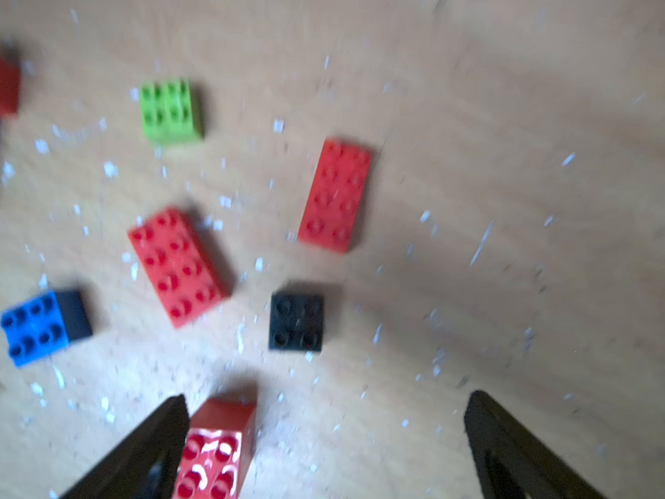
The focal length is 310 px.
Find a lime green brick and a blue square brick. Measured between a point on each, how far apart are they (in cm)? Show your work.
Lime green brick: at (169, 101), depth ≈ 19.1 cm
Blue square brick: at (46, 323), depth ≈ 17.2 cm
Difference across the image ≈ 13.8 cm
Depth difference = 19.1 - 17.2 = 1.9 cm
Distance = √(difference across the image² + depth difference²) = √(13.8² + 1.9²) = 13.9 cm
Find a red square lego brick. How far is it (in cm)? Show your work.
Position in the image: (179, 268)
Opposite edges: (151, 217), (203, 312)
Apparent size = √((203 - 151)² + (312 - 217)²) = 108 px
Physical size ≈ 6.1 cm
Distance = focal length · physical size / apparent size = 310 · 6.1 / 108 = 17.5 cm
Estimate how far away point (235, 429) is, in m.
0.153
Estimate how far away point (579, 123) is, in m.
0.219
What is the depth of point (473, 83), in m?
0.220
